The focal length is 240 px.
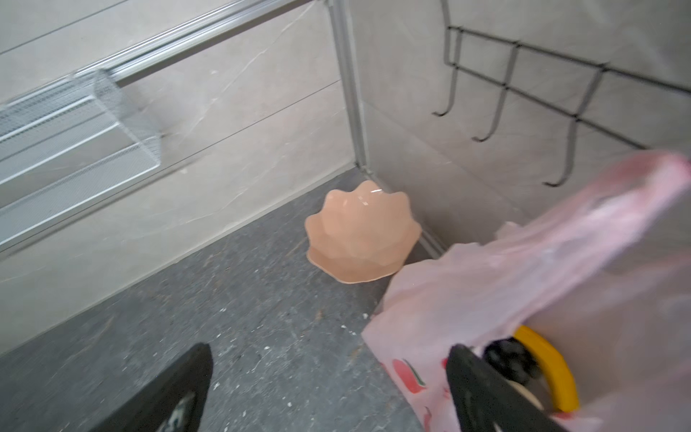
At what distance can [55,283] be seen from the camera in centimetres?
61.7

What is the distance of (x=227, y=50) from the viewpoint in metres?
0.481

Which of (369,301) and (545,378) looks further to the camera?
(369,301)

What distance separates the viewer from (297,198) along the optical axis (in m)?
0.728

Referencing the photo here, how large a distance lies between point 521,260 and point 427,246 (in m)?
0.424

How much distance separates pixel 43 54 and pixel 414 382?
708mm

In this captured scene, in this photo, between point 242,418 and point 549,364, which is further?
point 242,418

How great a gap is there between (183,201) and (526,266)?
27.53 inches

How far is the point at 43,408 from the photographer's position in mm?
530

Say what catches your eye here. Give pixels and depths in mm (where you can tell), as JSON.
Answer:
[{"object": "plastic bag", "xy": [524, 269], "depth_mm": 133}, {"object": "peach-coloured scalloped plate", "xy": [359, 231], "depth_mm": 596}, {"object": "yellow banana", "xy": [557, 363], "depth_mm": 330}, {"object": "cream-beige lumpy fruit", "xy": [531, 398]}]

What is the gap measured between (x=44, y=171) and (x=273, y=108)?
0.464 meters

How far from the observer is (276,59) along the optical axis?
52.6 centimetres

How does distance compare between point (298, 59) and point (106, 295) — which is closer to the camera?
point (298, 59)

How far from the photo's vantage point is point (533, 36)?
0.778 feet

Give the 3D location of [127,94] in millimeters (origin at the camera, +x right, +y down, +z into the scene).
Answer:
(-381, -215, 456)

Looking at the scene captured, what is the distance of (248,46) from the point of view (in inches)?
19.34

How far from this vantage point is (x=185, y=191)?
0.615 metres

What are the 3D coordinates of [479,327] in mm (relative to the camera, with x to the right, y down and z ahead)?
(108, 76, 175)
